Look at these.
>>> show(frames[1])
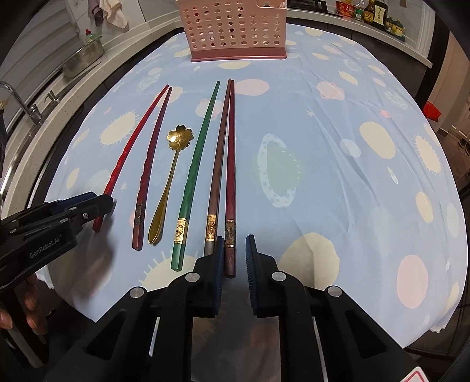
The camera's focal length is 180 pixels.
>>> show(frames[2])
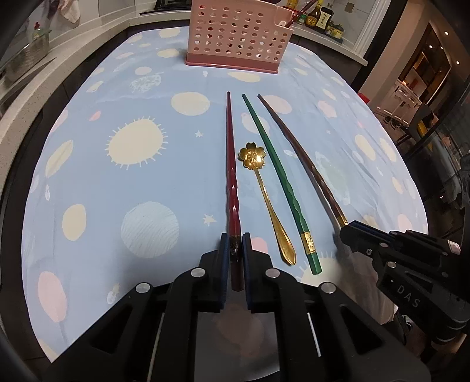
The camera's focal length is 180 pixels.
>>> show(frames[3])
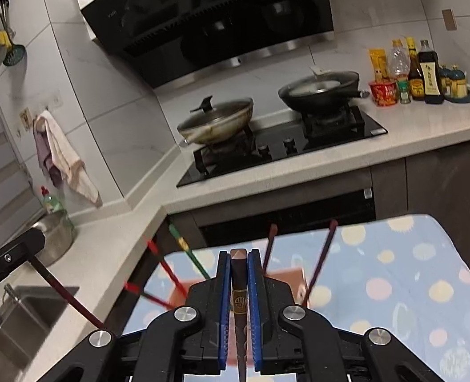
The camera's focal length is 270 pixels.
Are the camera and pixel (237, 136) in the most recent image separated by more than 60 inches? no
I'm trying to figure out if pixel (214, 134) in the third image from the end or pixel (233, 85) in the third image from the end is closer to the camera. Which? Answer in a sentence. Pixel (214, 134) in the third image from the end and pixel (233, 85) in the third image from the end differ in depth, and the closer of them is pixel (214, 134) in the third image from the end.
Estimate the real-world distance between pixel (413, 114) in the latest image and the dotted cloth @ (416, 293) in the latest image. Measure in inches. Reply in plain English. Straight-line distance, pixel (413, 114) in the latest image to the dotted cloth @ (416, 293) in the latest image: 29.6 inches.
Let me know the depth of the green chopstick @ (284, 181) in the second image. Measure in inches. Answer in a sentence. Along the camera's viewing axis, the green chopstick @ (284, 181) in the second image is 6.7 inches out.
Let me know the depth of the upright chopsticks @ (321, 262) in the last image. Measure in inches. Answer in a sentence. The upright chopsticks @ (321, 262) in the last image lies at roughly 12.3 inches from the camera.
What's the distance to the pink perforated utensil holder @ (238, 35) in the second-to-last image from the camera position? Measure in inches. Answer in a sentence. The pink perforated utensil holder @ (238, 35) in the second-to-last image sits 8.7 inches from the camera.
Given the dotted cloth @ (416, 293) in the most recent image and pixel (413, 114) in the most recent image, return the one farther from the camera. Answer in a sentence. Depth comparison of the dotted cloth @ (416, 293) in the most recent image and pixel (413, 114) in the most recent image: the farther is pixel (413, 114) in the most recent image.
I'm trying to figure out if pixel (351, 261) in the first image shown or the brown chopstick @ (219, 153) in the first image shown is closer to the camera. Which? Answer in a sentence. Of pixel (351, 261) in the first image shown and the brown chopstick @ (219, 153) in the first image shown, the camera is closer to pixel (351, 261) in the first image shown.
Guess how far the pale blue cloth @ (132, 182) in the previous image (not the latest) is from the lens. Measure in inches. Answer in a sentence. The z-distance from the camera to the pale blue cloth @ (132, 182) in the previous image (not the latest) is 5.6 inches.
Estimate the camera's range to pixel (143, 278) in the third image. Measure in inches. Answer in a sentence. Relative to the camera, pixel (143, 278) in the third image sits at a depth of 27.5 inches.
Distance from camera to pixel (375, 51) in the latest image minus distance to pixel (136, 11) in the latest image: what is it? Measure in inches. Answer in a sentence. The depth of pixel (375, 51) in the latest image minus the depth of pixel (136, 11) in the latest image comes out to 8.9 inches.
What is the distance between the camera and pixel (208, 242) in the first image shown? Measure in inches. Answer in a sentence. Pixel (208, 242) in the first image shown has a depth from the camera of 5.0 inches.
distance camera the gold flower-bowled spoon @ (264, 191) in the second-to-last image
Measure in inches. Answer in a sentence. The gold flower-bowled spoon @ (264, 191) in the second-to-last image sits 6.5 inches from the camera.
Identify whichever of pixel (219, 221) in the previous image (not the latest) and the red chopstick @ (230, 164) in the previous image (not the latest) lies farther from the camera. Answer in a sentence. Of pixel (219, 221) in the previous image (not the latest) and the red chopstick @ (230, 164) in the previous image (not the latest), the camera is farther from the red chopstick @ (230, 164) in the previous image (not the latest).
